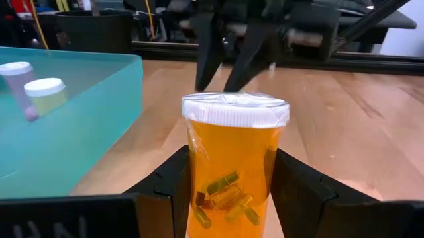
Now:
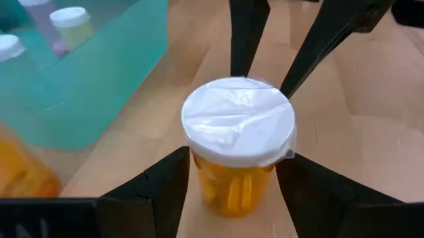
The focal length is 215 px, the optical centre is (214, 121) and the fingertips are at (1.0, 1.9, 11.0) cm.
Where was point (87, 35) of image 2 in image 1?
[61, 101]
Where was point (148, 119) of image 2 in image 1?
[113, 185]
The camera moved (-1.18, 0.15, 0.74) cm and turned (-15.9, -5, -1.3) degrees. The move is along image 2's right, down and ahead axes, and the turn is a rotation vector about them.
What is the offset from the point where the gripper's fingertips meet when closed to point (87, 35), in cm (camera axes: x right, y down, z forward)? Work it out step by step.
Same point in image 1: (61, 101)
Lens distortion: small
Corrected for the turn = (61, 101) rotated by (15.9, 5, 1.3) degrees = (80, 37)
Disparity in x = 80 - 87 = -7 px, too small to triangulate
Depth ≈ 17.9 cm
Right of the camera = (x - centre x) * depth / focal length = (87 - 214) * 17.9 / 215 = -10.6 cm
Down from the camera = (y - centre y) * depth / focal length = (35 - 121) * 17.9 / 215 = -7.2 cm
Offset = (right, down, depth) - fingertips = (-10.6, -7.2, 17.9) - (1.0, 1.9, 11.0) = (-11.6, -9.1, 6.9) cm
Between the fingers? no
